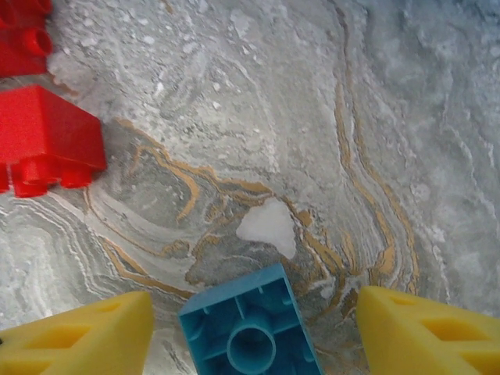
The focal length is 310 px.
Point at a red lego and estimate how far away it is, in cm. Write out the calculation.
Pixel: (51, 140)
Edges: (53, 94), (53, 183)
Size in the image = 183 - 94 = 89 px
Physical size ≈ 2.5 cm
Depth = focal length · physical size / size in the image = 310 · 2.5 / 89 = 8.7 cm
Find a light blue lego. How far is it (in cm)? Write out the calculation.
Pixel: (233, 345)
Edges: (192, 358), (301, 318)
Size in the image = √((301 - 192)² + (358 - 318)²) = 116 px
Physical size ≈ 3.2 cm
Depth = focal length · physical size / size in the image = 310 · 3.2 / 116 = 8.6 cm
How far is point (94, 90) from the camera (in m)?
0.112
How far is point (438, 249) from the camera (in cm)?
10.4
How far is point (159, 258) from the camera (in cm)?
10.7
